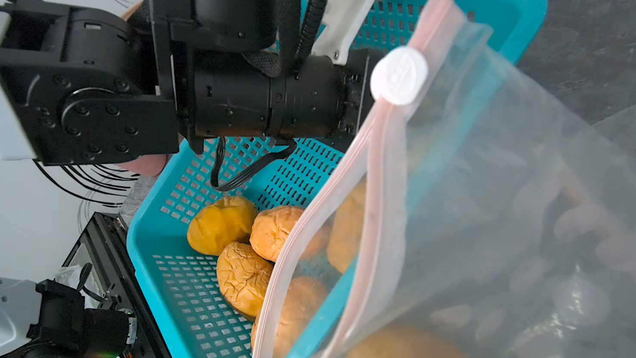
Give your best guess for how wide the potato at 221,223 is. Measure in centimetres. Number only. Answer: 4.5
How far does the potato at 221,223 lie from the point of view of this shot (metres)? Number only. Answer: 0.327
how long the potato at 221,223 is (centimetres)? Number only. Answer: 8.7
